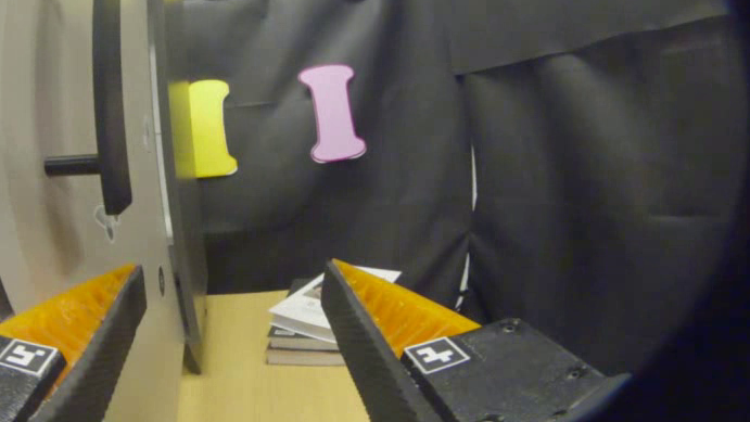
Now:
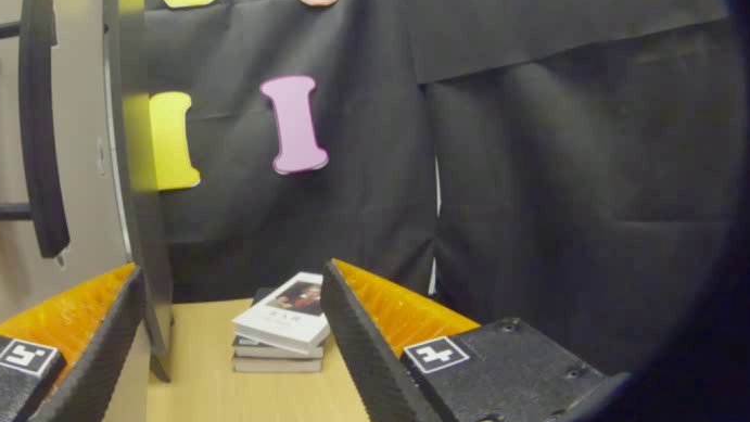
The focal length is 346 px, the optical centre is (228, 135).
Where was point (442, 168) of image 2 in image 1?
[478, 160]
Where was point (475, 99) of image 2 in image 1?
[512, 90]
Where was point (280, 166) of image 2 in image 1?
[318, 155]
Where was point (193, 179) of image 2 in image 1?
[230, 167]
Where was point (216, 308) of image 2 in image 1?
[250, 299]
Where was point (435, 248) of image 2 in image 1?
[470, 242]
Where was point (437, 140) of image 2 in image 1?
[474, 132]
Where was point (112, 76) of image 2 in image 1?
[157, 57]
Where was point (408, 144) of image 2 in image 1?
[445, 136]
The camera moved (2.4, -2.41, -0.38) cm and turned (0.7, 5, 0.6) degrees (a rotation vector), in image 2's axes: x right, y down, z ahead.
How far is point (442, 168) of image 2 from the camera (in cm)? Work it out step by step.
In image 1: (478, 160)
Lens distortion: too large to triangulate
Estimated depth: about 90.0 cm
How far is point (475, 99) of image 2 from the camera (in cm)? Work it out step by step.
In image 1: (512, 90)
Lens distortion: too large to triangulate
Estimated depth: about 73.8 cm
